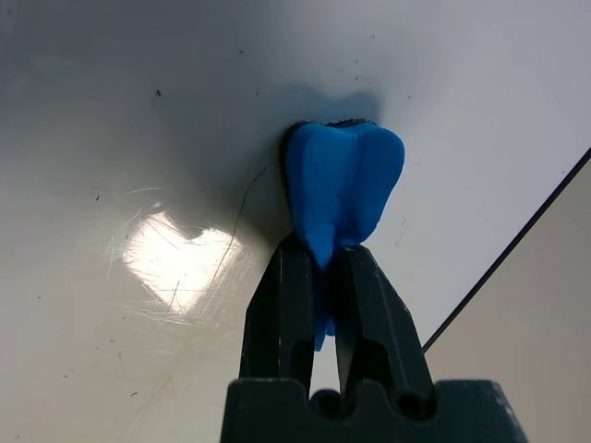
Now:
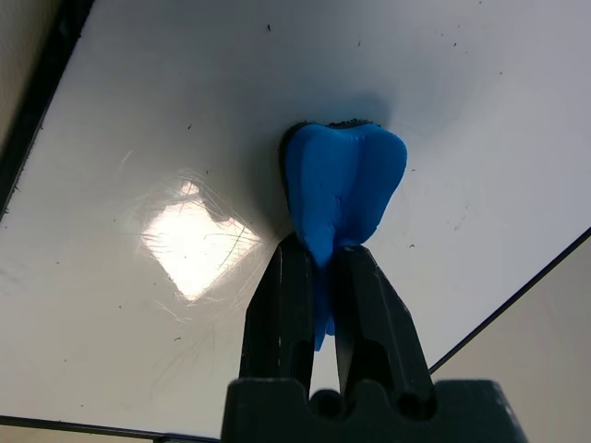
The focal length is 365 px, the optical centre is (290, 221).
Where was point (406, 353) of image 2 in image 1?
on the gripper
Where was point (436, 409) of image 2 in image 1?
on the gripper
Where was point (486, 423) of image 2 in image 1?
on the gripper
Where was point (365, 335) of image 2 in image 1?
on the gripper
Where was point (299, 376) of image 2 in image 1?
on the gripper
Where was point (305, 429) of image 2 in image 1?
on the gripper
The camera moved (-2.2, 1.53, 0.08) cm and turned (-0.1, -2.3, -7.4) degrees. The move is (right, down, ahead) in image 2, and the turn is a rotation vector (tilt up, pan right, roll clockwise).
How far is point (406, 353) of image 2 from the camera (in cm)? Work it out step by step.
Same point in image 1: it moves with the camera, so can't triangulate
Estimated depth ≈ 7.8 cm
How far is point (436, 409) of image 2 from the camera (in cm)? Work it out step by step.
Same point in image 1: it moves with the camera, so can't triangulate
Estimated depth ≈ 6.2 cm
